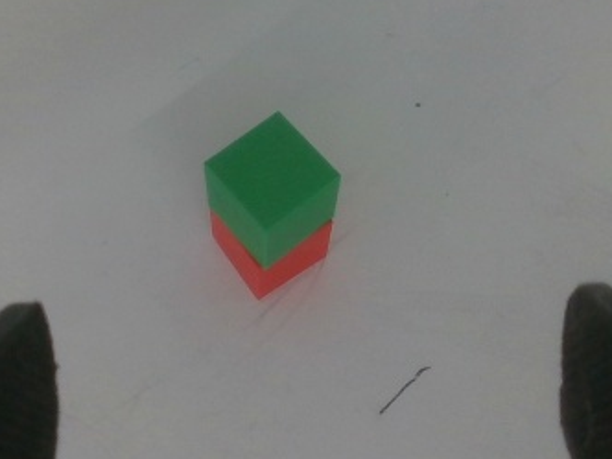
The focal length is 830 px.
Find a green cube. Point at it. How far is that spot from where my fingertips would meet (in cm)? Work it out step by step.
Where the fingertips would meet: pixel (314, 363), depth ≈ 11.9 cm
Green cube: pixel (273, 183), depth ≈ 41.4 cm
Forward = object depth − fingertip depth = 41.4 − 11.9 = 29.5 cm
Right of the fingertips ≈ -1.0 cm
Down from the fingertips ≈ -1.3 cm
Total distance = √(forward² + right² + down²) = √(29.5² + (-1.0)² + (-1.3)²) = 29.5 cm
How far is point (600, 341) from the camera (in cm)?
10.5
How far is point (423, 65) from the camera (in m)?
0.59
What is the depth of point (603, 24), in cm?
60.3
